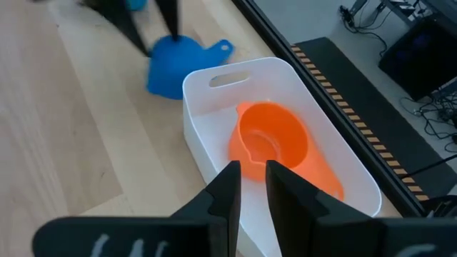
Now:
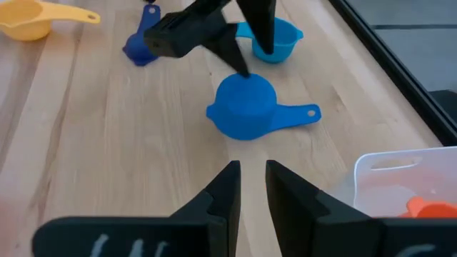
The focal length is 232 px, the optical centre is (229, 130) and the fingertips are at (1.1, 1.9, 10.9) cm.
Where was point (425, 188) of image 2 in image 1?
[263, 98]
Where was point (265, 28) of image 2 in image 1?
out of view
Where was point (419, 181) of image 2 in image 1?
[255, 93]
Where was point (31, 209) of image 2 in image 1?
out of view
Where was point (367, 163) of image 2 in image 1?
[201, 80]
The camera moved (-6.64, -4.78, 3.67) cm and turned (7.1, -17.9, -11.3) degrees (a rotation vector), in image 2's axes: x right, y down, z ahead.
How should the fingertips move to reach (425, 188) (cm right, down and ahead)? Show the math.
Match in image 1: (263, 98)
Lens distortion: small
With the camera's turn undone = (263, 98) rotated by (-7.1, 17.9, 11.3) degrees = (346, 141)
Disparity in x = 346 - 425 = -79 px
Pixels from centre = 346 - 229 = 117 px
Depth = (focal length × move right - pixels from centre × move ahead) / disparity = (232 × (-6.64) - 117 × 3.67) / (-79) = (-1540.48 - 429.39) / (-79) = -1969.87 / (-79) = 24.9 cm
Right of the camera ≈ 21.4 cm
Down from the camera ≈ 6.3 cm
From the fingertips = (right, down, depth) - fingertips = (21.4, 6.3, 24.9) - (1.1, 1.9, 10.9) = (20.3, 4.4, 14.0) cm
Between the fingers? no
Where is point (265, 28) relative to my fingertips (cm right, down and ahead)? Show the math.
Match in image 1: out of view, so can't triangulate
Estimated depth ≈ 25.1 cm
Right of the camera = (x - centre x) × depth / focal length = (265 - 229) × 25.1 / 232 = 3.9 cm
Down from the camera = (y - centre y) × depth / focal length = (28 - 130) × 25.1 / 232 = -11.0 cm
From the fingertips = (right, down, depth) - fingertips = (3.9, -11.0, 25.1) - (1.1, 1.9, 10.9) = (2.8, -12.9, 14.2) cm
Between the fingers? no
